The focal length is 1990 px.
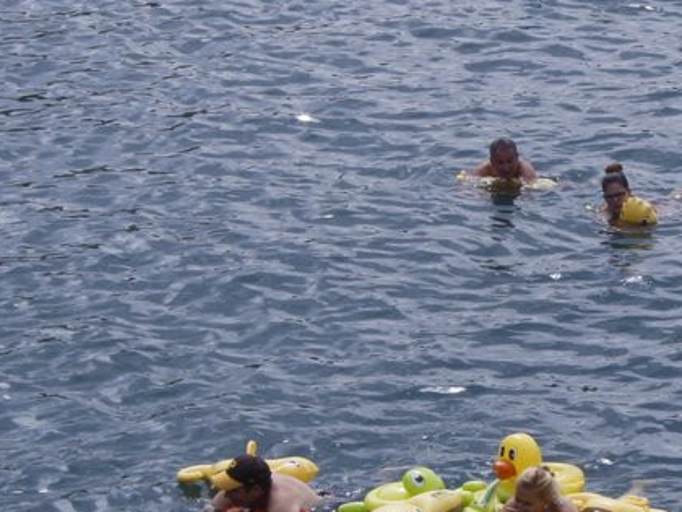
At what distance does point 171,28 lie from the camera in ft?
91.0

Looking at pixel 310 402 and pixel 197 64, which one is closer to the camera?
pixel 310 402

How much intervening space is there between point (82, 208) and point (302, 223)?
2.56 metres

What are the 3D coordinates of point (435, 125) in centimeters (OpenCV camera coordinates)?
(116, -159, 2427)

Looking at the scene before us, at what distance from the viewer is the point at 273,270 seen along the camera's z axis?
21.2 m

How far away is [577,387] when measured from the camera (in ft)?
60.8

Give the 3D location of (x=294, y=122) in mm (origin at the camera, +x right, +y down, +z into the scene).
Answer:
(-566, -1642, 24658)

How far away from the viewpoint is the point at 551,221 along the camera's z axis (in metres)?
21.8

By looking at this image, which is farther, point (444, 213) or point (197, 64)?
point (197, 64)

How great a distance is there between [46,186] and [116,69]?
3.61m

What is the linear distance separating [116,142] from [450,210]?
4594 millimetres

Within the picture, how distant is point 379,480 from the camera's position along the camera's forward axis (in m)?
17.5

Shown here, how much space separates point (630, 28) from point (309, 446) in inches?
424

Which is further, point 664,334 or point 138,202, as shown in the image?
point 138,202

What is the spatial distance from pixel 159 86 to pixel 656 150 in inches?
265

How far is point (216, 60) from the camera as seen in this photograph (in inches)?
1048

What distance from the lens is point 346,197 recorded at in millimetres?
22702

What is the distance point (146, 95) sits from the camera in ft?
84.4

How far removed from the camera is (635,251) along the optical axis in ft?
68.9

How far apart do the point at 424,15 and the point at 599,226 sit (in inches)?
270

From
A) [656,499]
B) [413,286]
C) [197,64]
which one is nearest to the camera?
[656,499]

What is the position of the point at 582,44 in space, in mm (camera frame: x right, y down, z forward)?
(3207, -2815, 26340)

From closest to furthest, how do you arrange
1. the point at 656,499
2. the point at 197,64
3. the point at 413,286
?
the point at 656,499, the point at 413,286, the point at 197,64
